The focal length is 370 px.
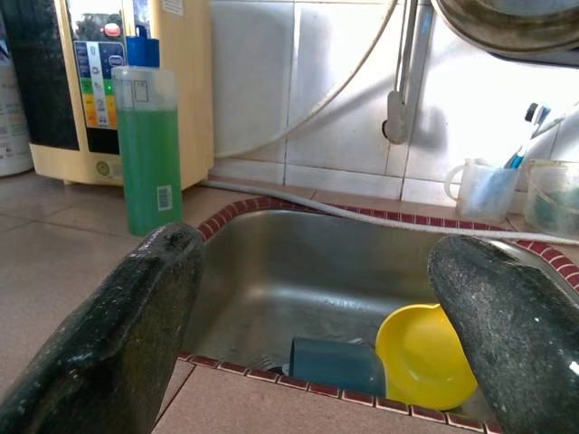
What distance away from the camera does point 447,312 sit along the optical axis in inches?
3.69

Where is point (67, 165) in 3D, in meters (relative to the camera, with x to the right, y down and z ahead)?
(-0.307, -0.069, 0.487)

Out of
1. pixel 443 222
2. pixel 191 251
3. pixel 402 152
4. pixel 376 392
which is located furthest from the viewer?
pixel 402 152

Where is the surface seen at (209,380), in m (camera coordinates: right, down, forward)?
(-0.051, 0.100, 0.217)

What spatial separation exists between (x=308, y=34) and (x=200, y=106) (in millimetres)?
191

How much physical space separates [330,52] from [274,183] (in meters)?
0.220

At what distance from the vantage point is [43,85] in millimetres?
457

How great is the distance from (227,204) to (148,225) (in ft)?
0.451

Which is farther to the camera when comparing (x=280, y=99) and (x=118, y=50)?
(x=280, y=99)

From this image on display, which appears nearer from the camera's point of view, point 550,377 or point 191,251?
point 550,377

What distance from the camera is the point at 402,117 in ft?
1.553

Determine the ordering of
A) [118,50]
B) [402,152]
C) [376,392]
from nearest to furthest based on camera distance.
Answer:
[376,392], [118,50], [402,152]

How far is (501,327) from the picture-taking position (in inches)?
2.79

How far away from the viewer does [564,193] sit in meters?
0.424

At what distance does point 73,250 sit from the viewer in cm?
35.7

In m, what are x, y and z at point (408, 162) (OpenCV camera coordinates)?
(0.177, -0.083, 0.559)

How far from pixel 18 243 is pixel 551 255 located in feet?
1.927

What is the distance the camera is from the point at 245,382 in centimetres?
21.8

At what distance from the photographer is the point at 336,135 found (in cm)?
56.9

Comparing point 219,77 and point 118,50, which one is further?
point 219,77

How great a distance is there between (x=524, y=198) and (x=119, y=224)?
51.2 cm

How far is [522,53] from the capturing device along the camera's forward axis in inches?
17.94

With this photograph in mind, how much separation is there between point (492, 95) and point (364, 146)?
19.0 cm
